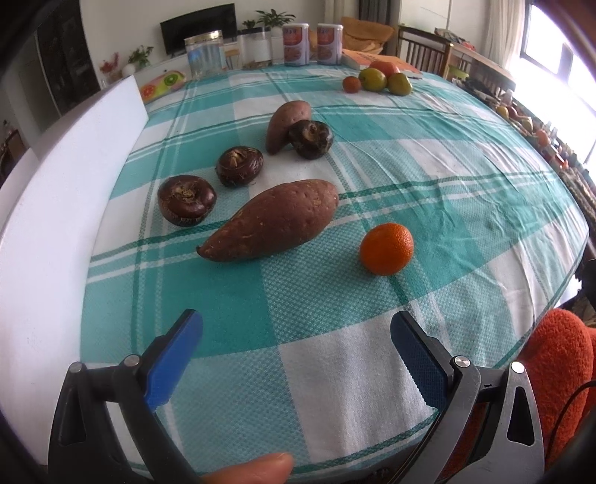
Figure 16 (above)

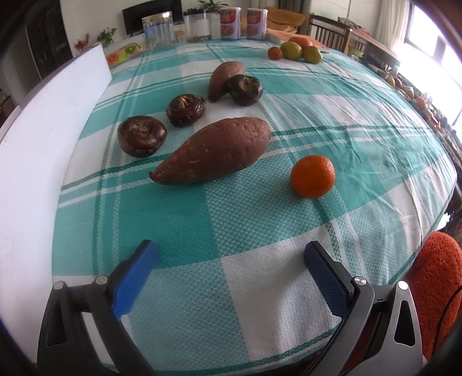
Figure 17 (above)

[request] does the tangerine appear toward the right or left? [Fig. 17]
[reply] Right
